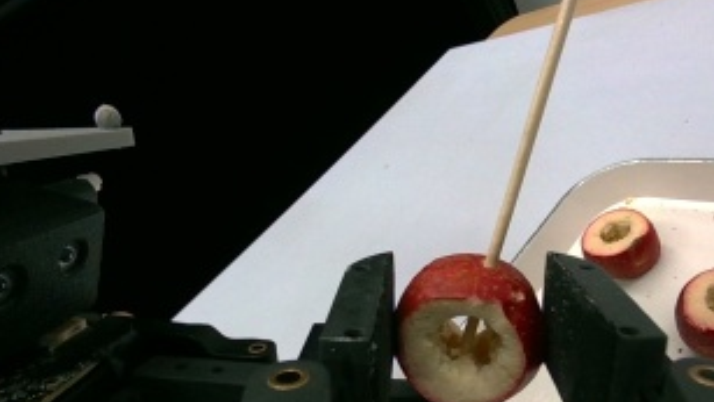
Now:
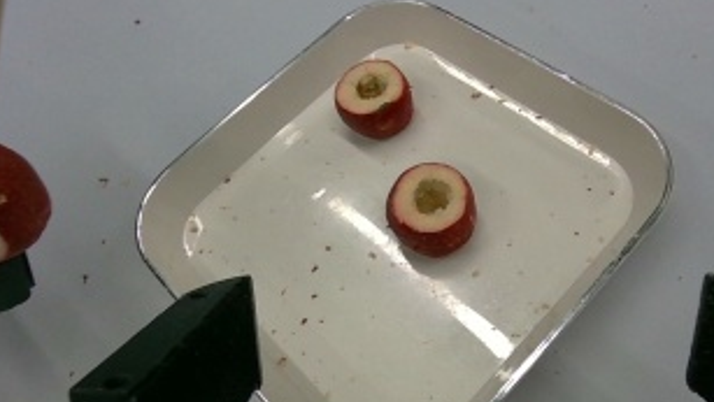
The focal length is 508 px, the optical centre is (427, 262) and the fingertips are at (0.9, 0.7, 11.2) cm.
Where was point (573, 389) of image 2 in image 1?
out of view
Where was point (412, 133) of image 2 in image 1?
[667, 264]
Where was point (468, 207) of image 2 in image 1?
out of view
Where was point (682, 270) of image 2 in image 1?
out of view
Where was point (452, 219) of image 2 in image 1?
out of view
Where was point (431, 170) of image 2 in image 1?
out of view
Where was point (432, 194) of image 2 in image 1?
out of view
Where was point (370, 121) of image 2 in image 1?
[626, 259]
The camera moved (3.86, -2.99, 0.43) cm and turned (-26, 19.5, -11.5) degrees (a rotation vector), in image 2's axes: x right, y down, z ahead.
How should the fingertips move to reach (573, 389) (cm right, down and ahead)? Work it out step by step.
Match in image 1: out of view, so can't triangulate
Depth by eye ≈ 15.5 cm
Right of the camera = (x - centre x) · depth / focal length = (573 - 427) · 15.5 / 508 = 4.5 cm
Down from the camera = (y - centre y) · depth / focal length = (389 - 262) · 15.5 / 508 = 3.9 cm
From the fingertips = (right, down, depth) - fingertips = (4.5, 3.9, 15.5) - (0.9, 0.7, 11.2) = (3.6, 3.2, 4.3) cm
Between the fingers? no
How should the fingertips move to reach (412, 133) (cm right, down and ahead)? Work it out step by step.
Match in image 1: (667, 264)
Lens distortion: small
Without the rotation = (667, 264) rotated by (26, -19.5, 11.5) degrees = (507, 61)
Shift in x = 507 - 412 = 95 px
Pixels from centre = 507 - 427 = 80 px
Depth = (focal length · move right - pixels from centre · move ahead) / shift = (508 · 3.86 - 80 · 0.43) / 95 = (1960.88 - 34.4) / 95 = 1926.48 / 95 = 20.3 cm
Right of the camera = (x - centre x) · depth / focal length = (412 - 427) · 20.3 / 508 = -0.6 cm
Down from the camera = (y - centre y) · depth / focal length = (133 - 262) · 20.3 / 508 = -5.2 cm
From the fingertips = (right, down, depth) - fingertips = (-0.6, -5.2, 20.3) - (0.9, 0.7, 11.2) = (-1.5, -5.9, 9.1) cm
Between the fingers? no
